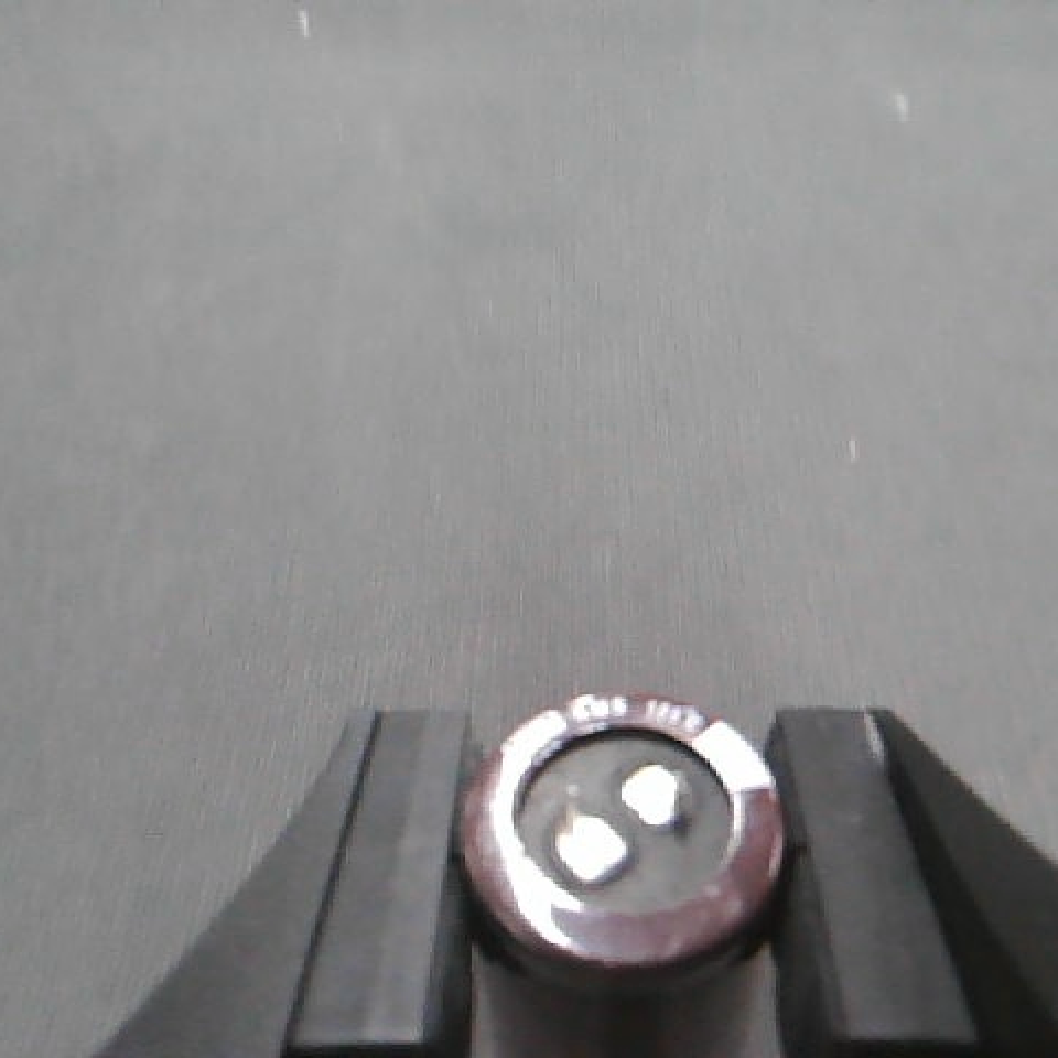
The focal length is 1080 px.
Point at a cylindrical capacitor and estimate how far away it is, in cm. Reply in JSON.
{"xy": [624, 821], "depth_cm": 9.5}
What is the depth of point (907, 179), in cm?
51.5
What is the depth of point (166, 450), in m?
0.377
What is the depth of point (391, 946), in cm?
7.8
